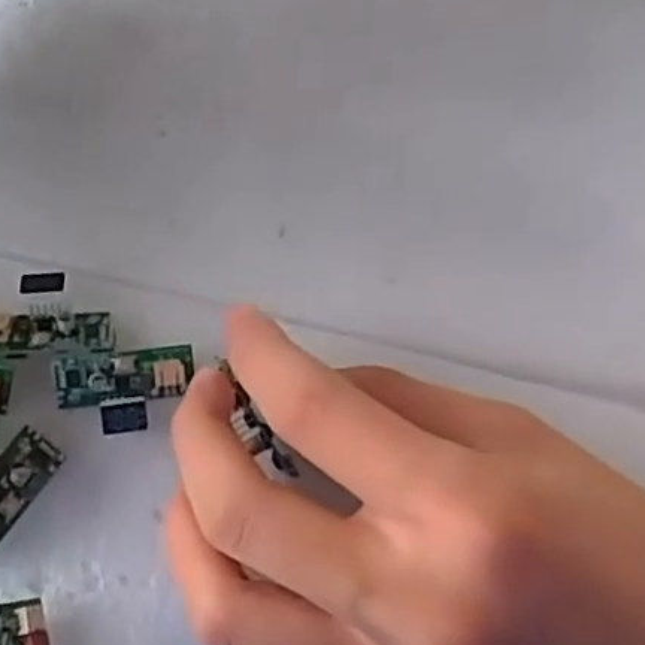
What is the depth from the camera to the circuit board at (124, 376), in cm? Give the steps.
Edge pixels: (54, 383), (194, 370)
True size across the line of sight ≈ 3.8 cm
Size in the image = √((194 - 54)² + (383 - 370)²) = 141 px
Focal length ≈ 930 px
Distance = focal length × true size / size in the image = 930 × 3.8 / 141 = 25.1 cm
